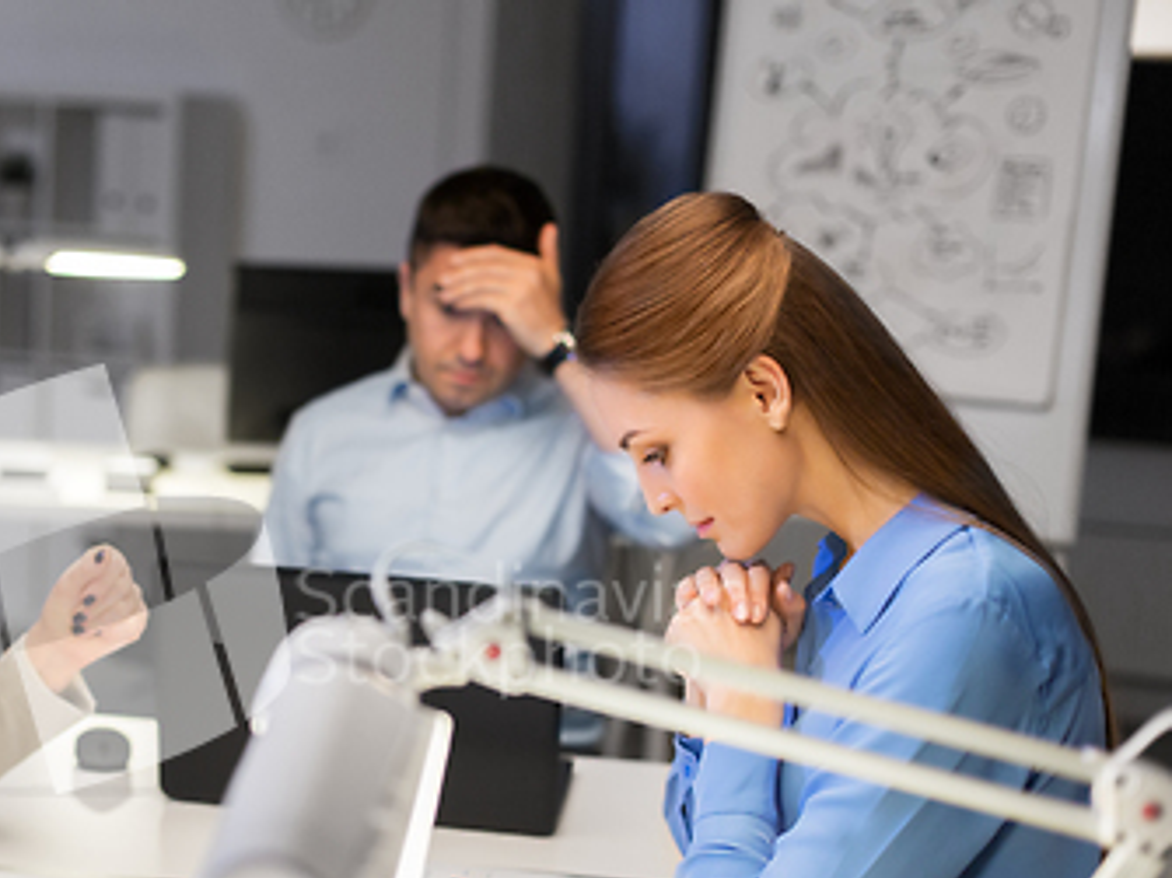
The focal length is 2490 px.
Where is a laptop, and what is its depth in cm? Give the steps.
Location: (484, 718)
Edge pixels: (155, 648), (568, 760)
Size in the image = sqrt((568 - 155)^2 + (760 - 648)^2) = 428 px
Actual size: about 36.9 cm
Distance = focal length * actual size / size in the image = 2490 * 36.9 / 428 = 214.7 cm
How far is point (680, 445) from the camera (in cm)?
175.4
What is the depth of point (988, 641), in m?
1.64
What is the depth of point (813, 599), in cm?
185.0
